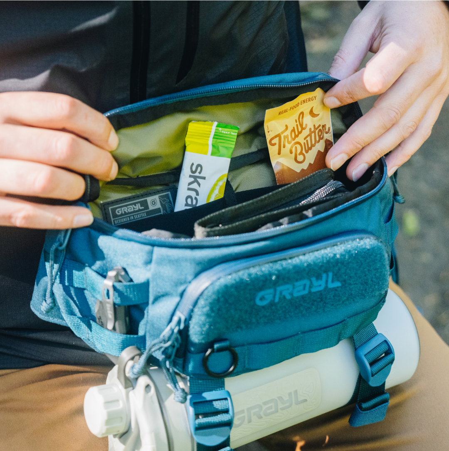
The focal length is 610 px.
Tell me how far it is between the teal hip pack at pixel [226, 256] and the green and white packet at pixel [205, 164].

It's about 9.1 cm.

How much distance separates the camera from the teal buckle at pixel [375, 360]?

The camera is 46.5 cm from the teal buckle at pixel [375, 360].

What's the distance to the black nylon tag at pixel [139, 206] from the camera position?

Estimated at 46.5 cm.

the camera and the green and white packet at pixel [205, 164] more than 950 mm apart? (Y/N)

N

